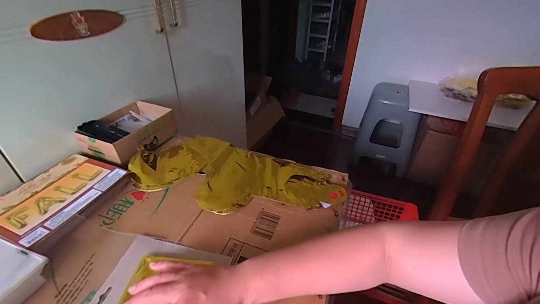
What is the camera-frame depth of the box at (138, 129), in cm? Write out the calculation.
Edge pixels: (86, 154), (173, 111)
Physical size parallel to the image plane ≈ 23.6 cm
Apparent size = √((173 - 86)² + (154 - 111)²) = 97 px
Focal length ≈ 260 px
Depth = focal length · physical size / apparent size = 260 · 23.6 / 97 = 63.3 cm
